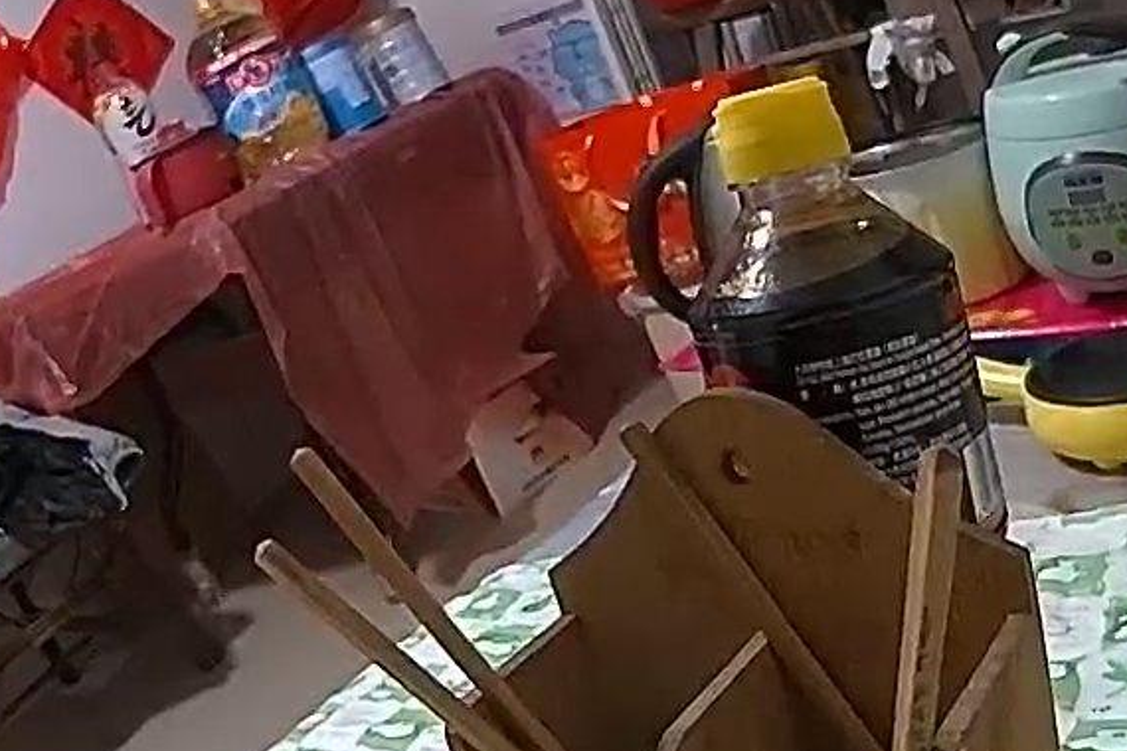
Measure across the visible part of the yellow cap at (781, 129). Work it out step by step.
Physical size ~ 3.4 cm
Opposite edges: (712, 147), (837, 116)
Apparent size = sqrt((837 - 712)**2 + (147 - 116)**2) = 129 px
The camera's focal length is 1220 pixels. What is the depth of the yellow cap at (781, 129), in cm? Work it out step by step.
Distance = focal length * physical size / apparent size = 1220 * 3.4 / 129 = 32.2 cm
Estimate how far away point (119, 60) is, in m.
2.521
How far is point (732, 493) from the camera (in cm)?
31.1
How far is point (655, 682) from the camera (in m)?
0.349
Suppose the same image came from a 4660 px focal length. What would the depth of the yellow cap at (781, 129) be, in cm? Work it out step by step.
Distance = focal length * physical size / apparent size = 4660 * 3.4 / 129 = 122.8 cm
